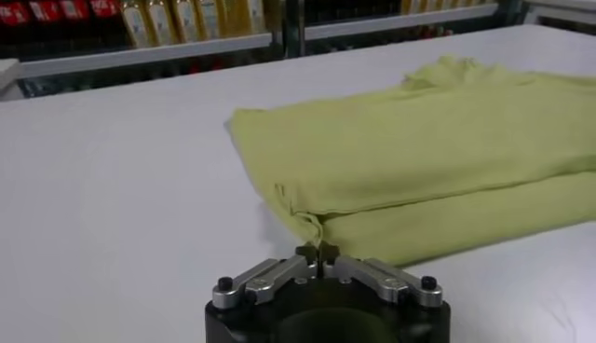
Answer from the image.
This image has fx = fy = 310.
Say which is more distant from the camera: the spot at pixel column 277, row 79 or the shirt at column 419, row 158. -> the spot at pixel column 277, row 79
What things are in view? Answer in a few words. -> Gripper, green cloth, white table, shelves, bottles
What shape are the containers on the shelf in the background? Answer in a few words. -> Tall bottles with narrow necks
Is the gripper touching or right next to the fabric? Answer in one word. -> Yes
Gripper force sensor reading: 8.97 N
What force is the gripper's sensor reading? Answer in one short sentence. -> The gripper's force sensor reads 8.97 N.
